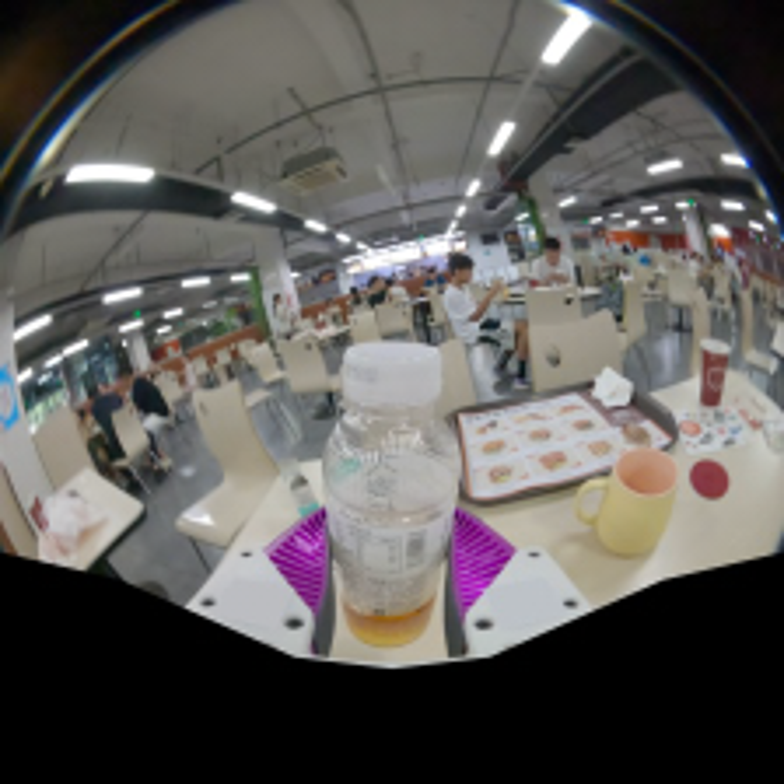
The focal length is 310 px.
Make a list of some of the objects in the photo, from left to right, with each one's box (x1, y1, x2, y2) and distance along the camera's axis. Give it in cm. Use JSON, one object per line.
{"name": "beige chair", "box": [175, 382, 276, 553], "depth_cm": 117.0}
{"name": "beige chair", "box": [280, 340, 343, 413], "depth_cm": 212.9}
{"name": "beige chair", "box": [350, 312, 382, 343], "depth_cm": 362.1}
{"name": "beige chair", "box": [374, 304, 413, 340], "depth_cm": 389.9}
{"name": "beige chair", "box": [434, 340, 476, 420], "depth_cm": 79.2}
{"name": "brown serving tray", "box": [448, 382, 679, 508], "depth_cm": 43.6}
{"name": "beige chair", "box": [525, 287, 581, 326], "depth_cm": 156.5}
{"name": "beige chair", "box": [528, 308, 623, 392], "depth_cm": 73.3}
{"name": "crumpled white tissue", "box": [592, 368, 634, 410], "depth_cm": 50.7}
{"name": "beige chair", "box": [620, 280, 651, 392], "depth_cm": 151.1}

